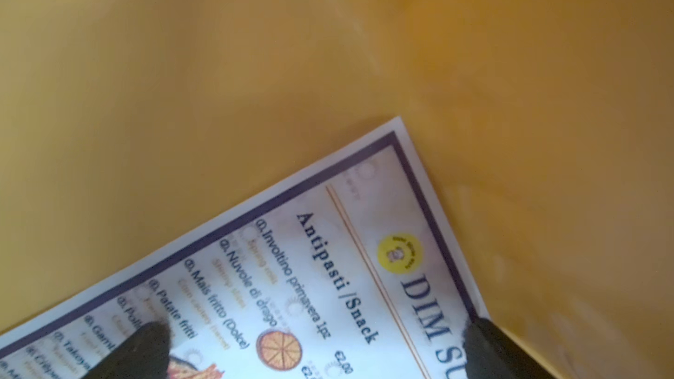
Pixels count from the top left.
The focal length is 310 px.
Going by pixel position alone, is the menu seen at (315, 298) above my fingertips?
yes
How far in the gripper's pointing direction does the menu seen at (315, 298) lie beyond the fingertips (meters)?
0.008 m
